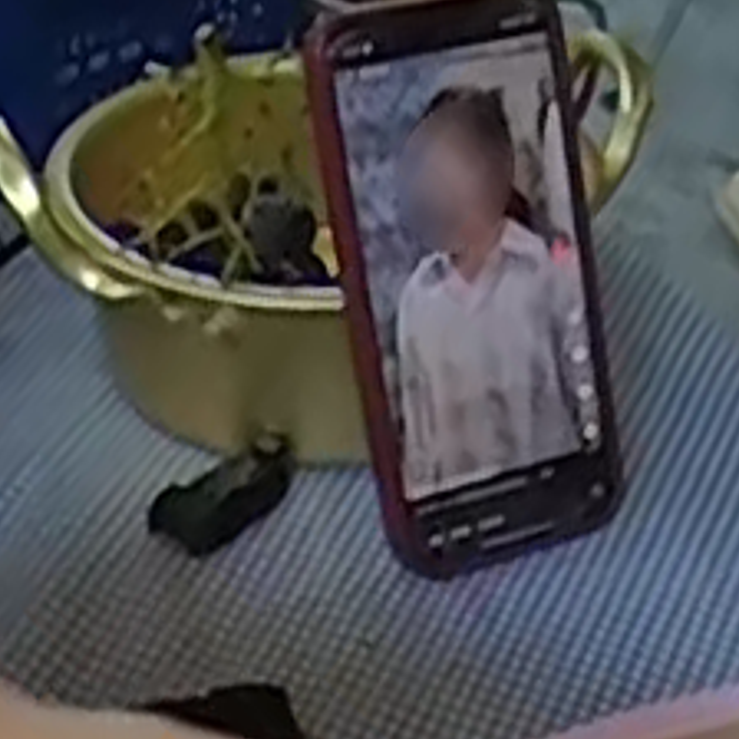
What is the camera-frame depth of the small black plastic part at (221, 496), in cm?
55.3
